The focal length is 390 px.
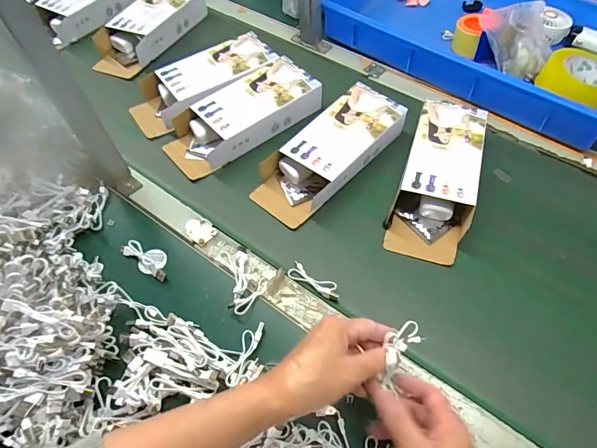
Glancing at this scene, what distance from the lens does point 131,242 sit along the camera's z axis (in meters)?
0.521

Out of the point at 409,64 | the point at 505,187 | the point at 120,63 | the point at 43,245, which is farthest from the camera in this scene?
the point at 120,63

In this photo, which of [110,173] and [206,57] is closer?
[110,173]

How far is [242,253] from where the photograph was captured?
0.506 meters

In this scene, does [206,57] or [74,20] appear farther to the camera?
[74,20]

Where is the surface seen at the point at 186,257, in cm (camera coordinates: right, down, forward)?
(-14.3, 4.3, 51.2)

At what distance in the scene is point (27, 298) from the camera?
1.396ft

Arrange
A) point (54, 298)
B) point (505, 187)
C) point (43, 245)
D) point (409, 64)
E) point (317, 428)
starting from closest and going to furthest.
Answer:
point (317, 428) < point (54, 298) < point (43, 245) < point (505, 187) < point (409, 64)

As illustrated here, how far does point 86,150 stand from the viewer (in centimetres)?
54.9

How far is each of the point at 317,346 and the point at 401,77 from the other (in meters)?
0.558

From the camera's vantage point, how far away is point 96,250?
523 millimetres

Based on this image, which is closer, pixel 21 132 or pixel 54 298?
pixel 54 298

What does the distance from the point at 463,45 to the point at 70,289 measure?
0.730 metres

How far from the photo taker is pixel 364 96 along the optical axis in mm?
597

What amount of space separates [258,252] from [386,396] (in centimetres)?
25.2

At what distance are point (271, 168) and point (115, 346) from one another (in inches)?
11.68

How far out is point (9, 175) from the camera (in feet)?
1.684

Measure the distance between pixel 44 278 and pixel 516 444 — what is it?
51.7 cm

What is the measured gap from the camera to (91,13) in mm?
807

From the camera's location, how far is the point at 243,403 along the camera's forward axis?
296mm

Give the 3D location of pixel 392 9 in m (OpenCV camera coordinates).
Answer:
(0.196, -0.446, 0.796)

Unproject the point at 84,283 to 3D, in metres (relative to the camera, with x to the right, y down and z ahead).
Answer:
(-0.253, 0.071, 0.483)

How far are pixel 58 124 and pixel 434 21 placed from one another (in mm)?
713
